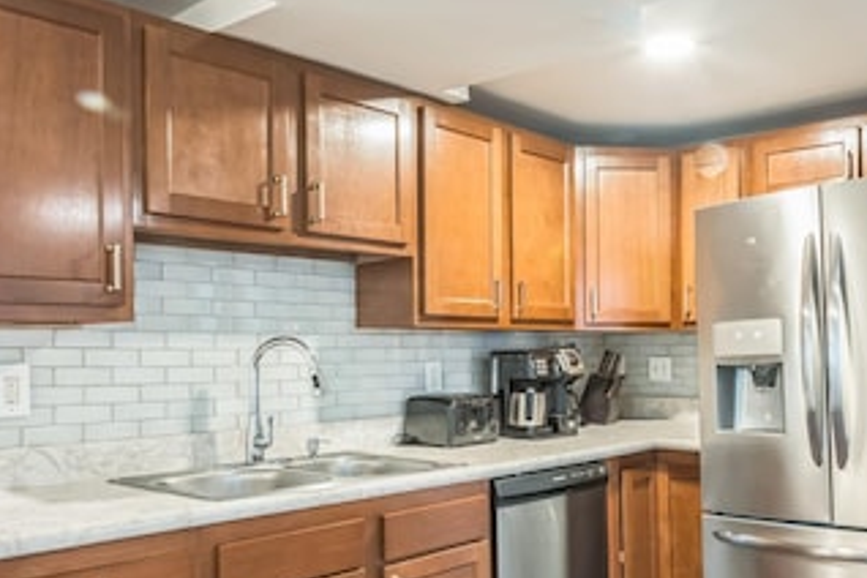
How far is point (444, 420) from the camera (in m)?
3.164
